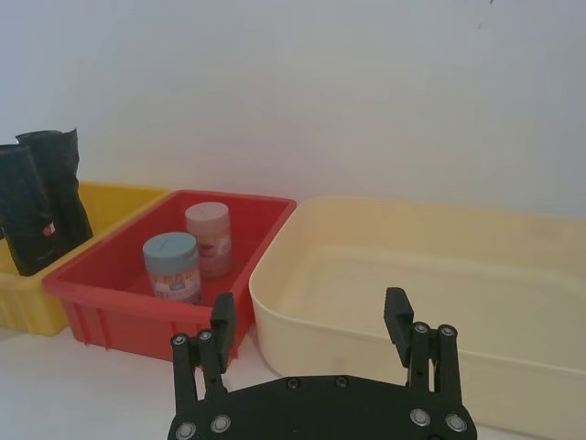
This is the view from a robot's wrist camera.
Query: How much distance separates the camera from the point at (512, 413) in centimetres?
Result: 24.6 cm
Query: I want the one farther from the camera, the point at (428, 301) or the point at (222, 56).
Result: the point at (222, 56)
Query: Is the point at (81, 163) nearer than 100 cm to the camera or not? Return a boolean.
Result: true
